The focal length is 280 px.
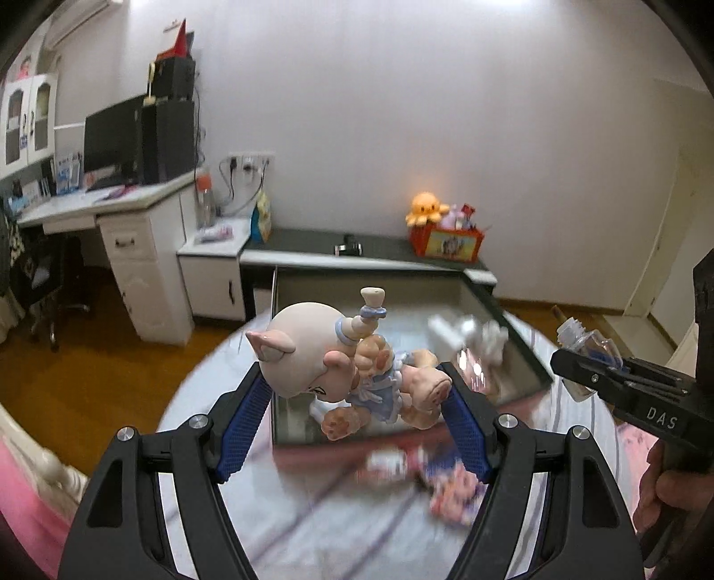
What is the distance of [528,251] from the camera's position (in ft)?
4.938

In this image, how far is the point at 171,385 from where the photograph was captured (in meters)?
0.956

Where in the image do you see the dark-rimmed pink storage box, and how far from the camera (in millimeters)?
[518,353], 281 millimeters

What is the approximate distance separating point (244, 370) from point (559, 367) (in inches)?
11.37

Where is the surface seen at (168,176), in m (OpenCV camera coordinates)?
(-0.781, -0.502, 0.918)

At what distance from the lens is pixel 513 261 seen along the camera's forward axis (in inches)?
60.76

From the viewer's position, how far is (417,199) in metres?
1.209

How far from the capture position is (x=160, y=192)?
32.03 inches

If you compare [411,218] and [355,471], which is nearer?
[355,471]

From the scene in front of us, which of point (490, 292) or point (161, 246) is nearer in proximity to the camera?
point (161, 246)

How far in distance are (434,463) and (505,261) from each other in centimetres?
166.4

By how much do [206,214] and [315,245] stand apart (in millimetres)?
572

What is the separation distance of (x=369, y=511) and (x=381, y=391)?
0.156 meters

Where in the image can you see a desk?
[112,223]

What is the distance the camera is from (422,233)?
1229 mm

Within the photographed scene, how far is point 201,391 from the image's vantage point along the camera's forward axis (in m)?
0.238

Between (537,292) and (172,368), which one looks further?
(537,292)

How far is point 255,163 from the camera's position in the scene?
1182mm

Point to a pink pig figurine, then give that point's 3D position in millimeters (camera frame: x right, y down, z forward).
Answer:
(344, 370), at (-2, 26, 88)

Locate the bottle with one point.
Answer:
(589,344)

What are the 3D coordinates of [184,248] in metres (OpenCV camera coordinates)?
(-0.730, -0.197, 1.043)
